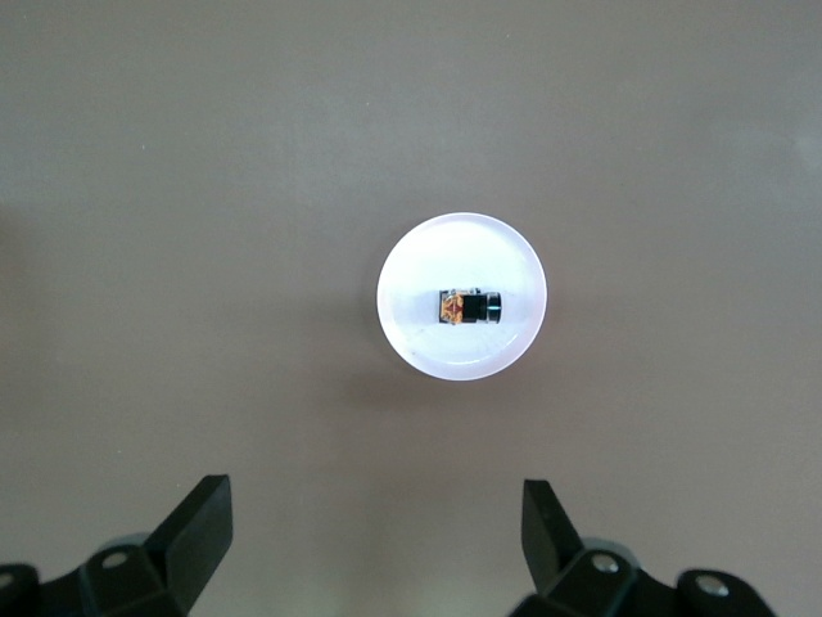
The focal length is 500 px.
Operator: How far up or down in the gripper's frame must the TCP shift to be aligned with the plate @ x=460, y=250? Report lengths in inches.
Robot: Shift 3.2 inches up.
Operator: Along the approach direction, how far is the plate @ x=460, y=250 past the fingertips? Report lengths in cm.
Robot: 39.6 centimetres forward.
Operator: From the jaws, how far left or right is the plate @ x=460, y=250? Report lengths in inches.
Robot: Roughly 2.6 inches to the right.
